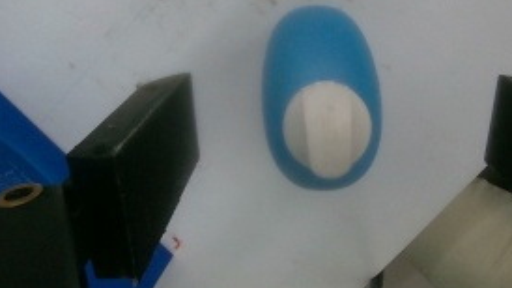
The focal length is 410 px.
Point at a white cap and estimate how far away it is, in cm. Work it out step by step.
Pixel: (326, 116)
Edge pixels: (294, 99), (361, 156)
Span in the image = √((361 − 294)² + (156 − 99)²) = 88 px
Real span ≈ 3.1 cm
Depth = focal length × real span ÷ span in the image = 410 × 3.1 ÷ 88 = 14.4 cm
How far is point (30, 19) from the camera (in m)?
0.327
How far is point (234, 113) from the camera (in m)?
0.336
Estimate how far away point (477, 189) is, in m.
0.484
